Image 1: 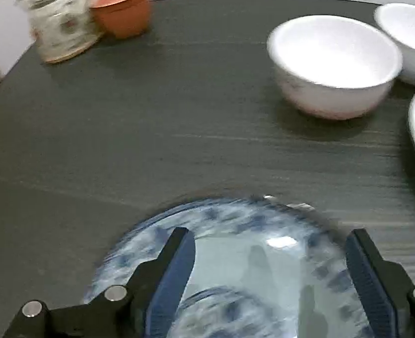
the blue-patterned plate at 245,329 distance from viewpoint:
174 mm.
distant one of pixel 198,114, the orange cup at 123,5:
The orange cup at 123,5.
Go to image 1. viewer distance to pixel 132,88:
347 mm.
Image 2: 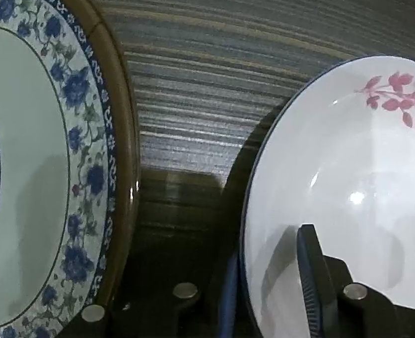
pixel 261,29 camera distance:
127 mm.
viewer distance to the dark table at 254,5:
128 mm.
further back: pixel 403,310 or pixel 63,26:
Pixel 63,26.
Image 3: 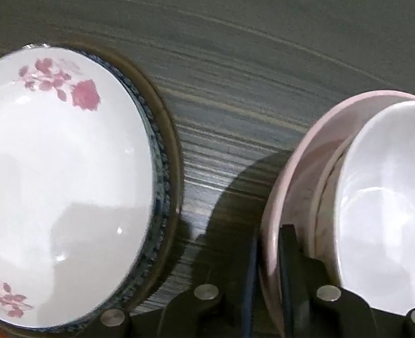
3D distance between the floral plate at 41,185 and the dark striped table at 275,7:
233 mm.
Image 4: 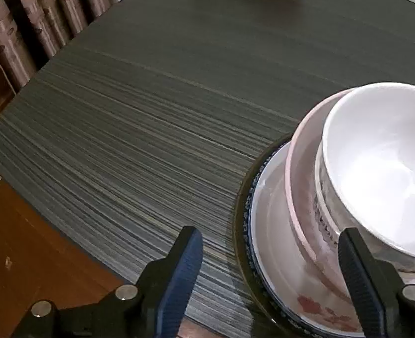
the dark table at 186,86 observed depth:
330 mm.
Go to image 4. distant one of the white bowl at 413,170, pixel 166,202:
Pixel 166,202.
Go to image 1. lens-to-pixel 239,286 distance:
191 mm.
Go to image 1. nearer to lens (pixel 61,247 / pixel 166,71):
Pixel 61,247.
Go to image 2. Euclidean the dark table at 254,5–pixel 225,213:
95 mm.
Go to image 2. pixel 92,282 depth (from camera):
99 mm.
